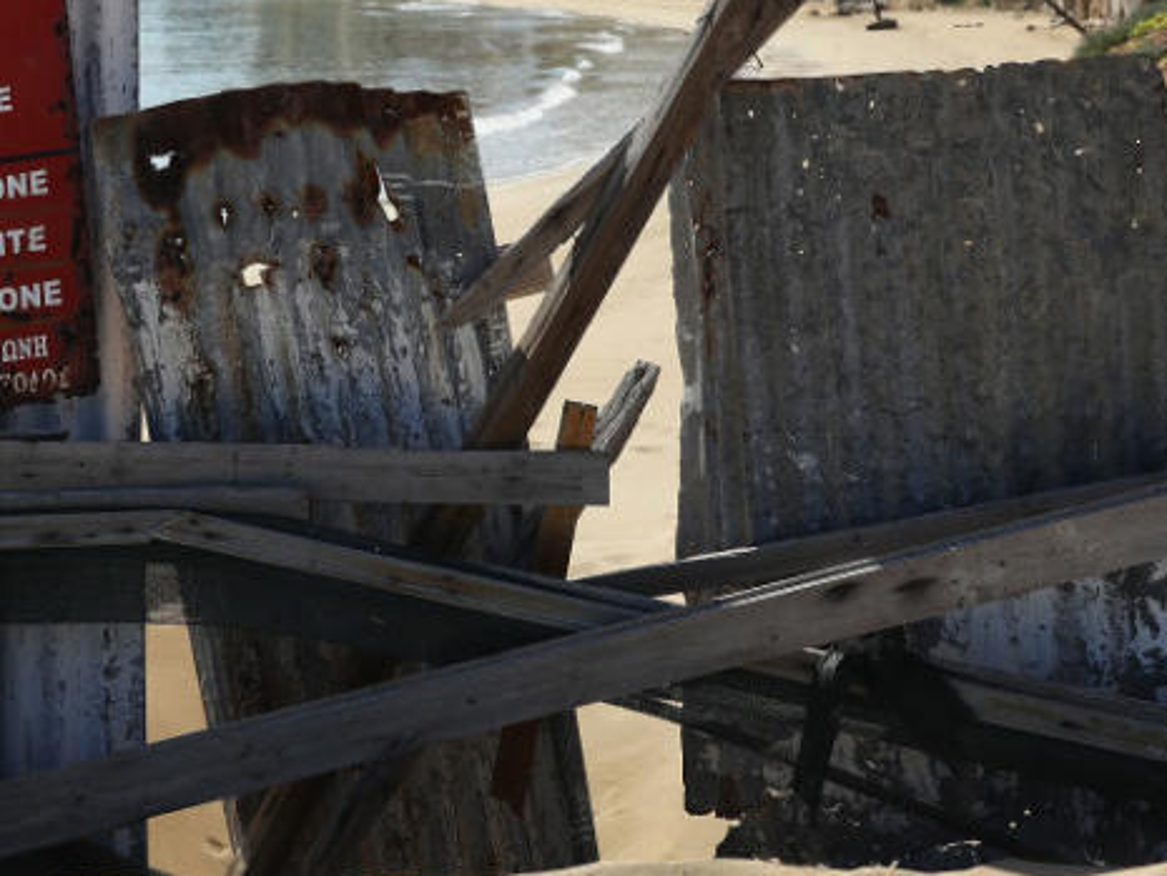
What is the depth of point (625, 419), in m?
3.342
